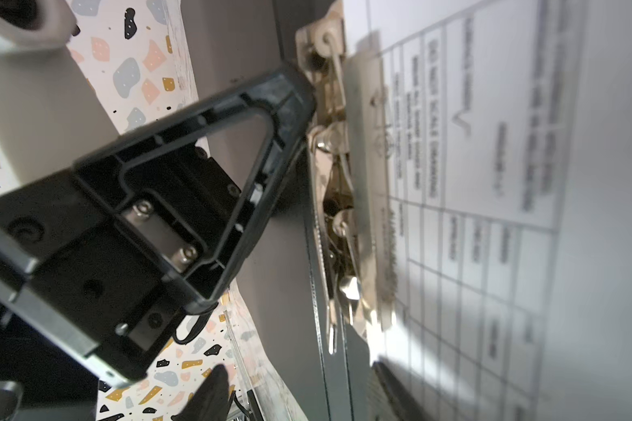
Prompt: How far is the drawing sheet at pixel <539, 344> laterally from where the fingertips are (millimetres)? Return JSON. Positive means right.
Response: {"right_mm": 41}

